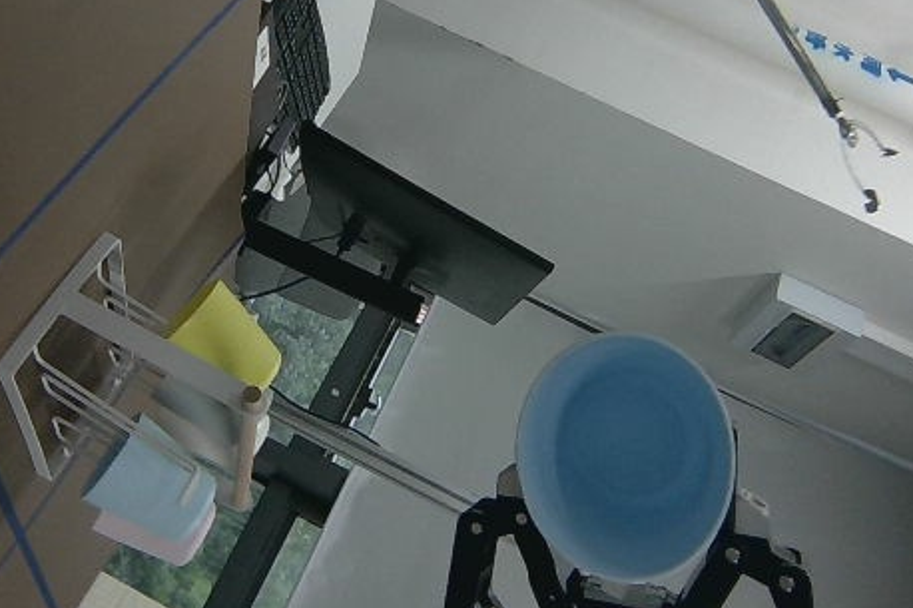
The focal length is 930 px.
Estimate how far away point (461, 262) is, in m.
1.130
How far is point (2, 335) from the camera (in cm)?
58.2
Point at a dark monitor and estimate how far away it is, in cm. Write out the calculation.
Pixel: (455, 256)
Opposite edges: (302, 169), (523, 296)
Span in the image = √((523 − 302)² + (296 − 169)²) = 255 px
Actual span ≈ 31.3 cm
Distance = focal length × actual span / span in the image = 930 × 31.3 / 255 = 114.2 cm
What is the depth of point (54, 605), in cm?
86.1
